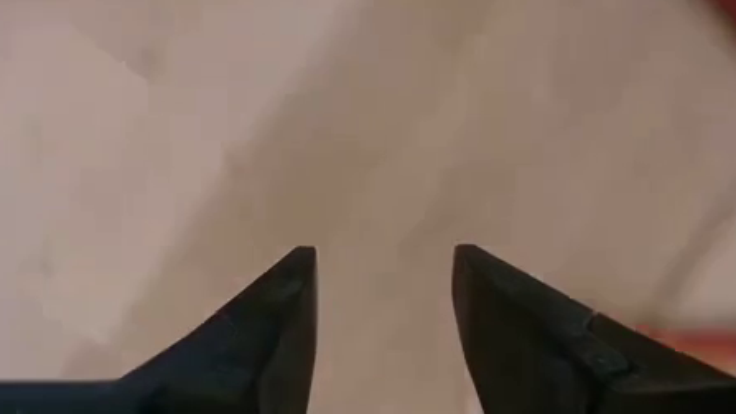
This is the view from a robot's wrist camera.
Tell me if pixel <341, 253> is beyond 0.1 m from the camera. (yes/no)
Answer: Yes
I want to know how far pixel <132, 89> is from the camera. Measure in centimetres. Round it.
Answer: Looks like 20 cm.
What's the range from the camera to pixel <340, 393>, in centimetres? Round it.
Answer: The depth is 23 cm.
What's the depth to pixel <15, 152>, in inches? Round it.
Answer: I'd say 8 in.
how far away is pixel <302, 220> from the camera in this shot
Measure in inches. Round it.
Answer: 9 in, roughly.
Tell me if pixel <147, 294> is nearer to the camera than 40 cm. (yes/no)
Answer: Yes
